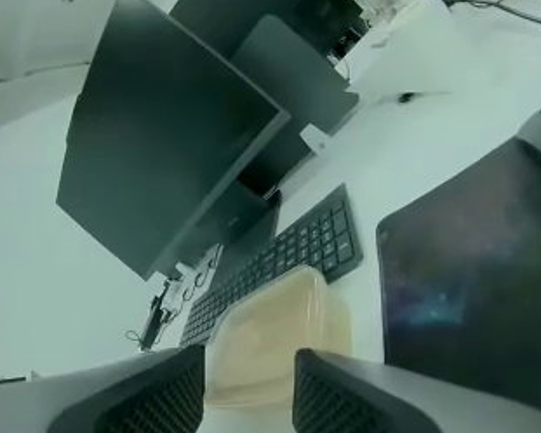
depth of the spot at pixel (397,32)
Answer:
It's roughly 257 mm from the lens.
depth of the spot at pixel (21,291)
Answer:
It's roughly 1033 mm from the lens.
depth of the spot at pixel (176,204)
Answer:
It's roughly 455 mm from the lens.
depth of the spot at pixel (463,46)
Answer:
It's roughly 241 mm from the lens.
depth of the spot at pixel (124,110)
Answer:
It's roughly 374 mm from the lens.
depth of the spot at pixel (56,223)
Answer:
It's roughly 1371 mm from the lens.
